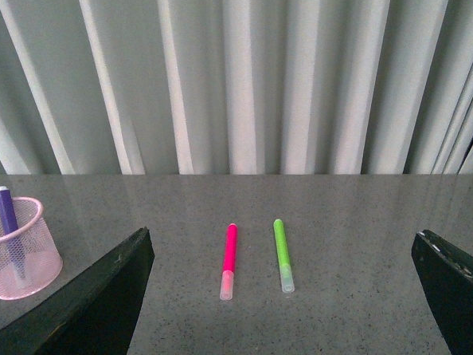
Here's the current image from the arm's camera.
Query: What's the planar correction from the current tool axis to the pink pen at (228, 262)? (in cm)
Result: Left: 4.0 centimetres, then down: 26.2 centimetres
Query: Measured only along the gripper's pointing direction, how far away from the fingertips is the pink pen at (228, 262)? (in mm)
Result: 237 millimetres
